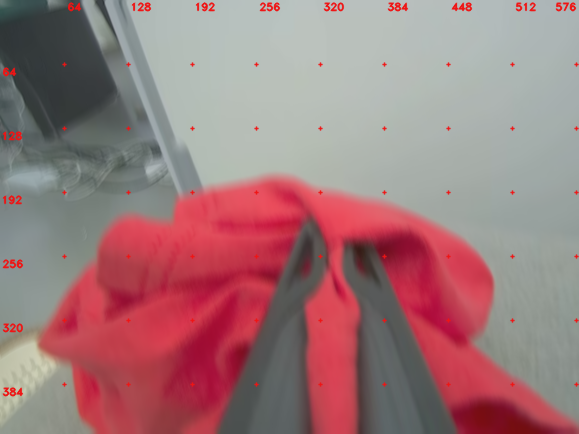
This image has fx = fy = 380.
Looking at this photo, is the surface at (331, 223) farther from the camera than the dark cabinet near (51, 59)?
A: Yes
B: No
B

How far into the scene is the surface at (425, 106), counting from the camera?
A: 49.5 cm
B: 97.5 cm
A

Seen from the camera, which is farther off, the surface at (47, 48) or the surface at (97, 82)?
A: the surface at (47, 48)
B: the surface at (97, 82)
B

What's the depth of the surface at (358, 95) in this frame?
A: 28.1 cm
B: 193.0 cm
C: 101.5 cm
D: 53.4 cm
D

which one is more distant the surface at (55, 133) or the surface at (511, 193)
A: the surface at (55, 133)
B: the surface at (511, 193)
A

